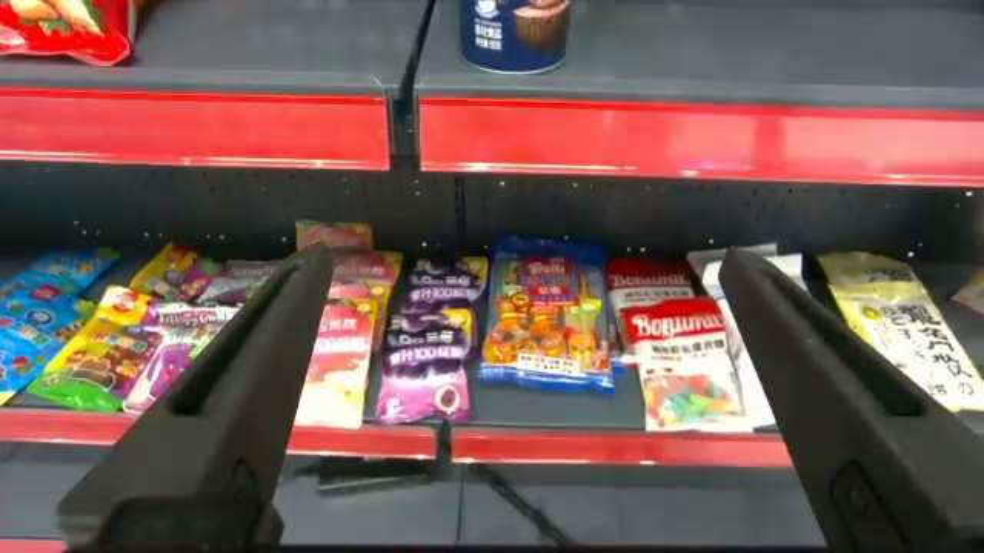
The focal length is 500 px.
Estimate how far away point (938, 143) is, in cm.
27.3
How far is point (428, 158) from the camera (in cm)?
28.3
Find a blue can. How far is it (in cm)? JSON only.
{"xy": [514, 29], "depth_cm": 26.9}
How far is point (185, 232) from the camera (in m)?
0.74
